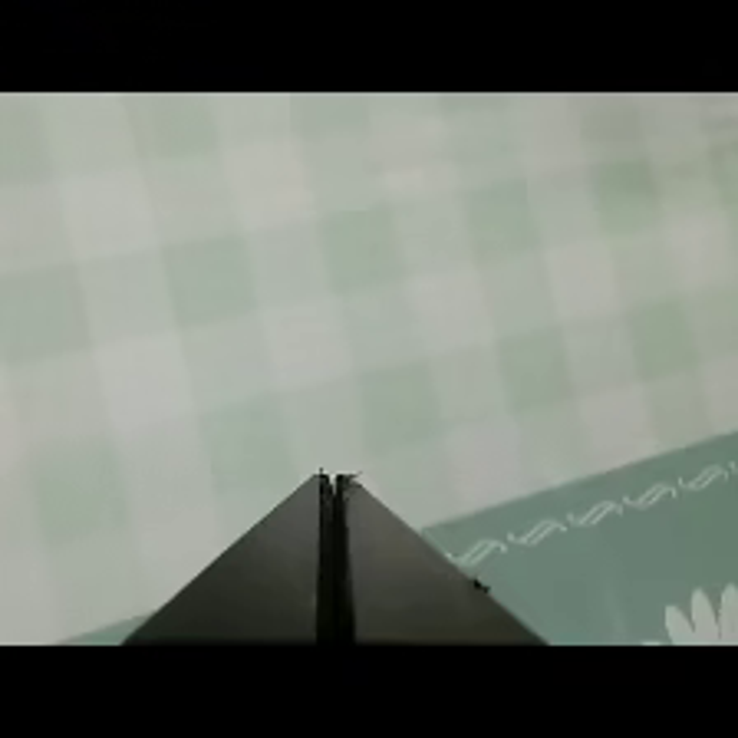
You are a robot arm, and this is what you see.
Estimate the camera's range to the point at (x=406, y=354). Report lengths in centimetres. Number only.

39.6

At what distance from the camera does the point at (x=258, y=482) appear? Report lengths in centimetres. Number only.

37.2

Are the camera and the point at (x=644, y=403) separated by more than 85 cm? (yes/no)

no

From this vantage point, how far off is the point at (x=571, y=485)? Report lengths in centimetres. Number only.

41.2

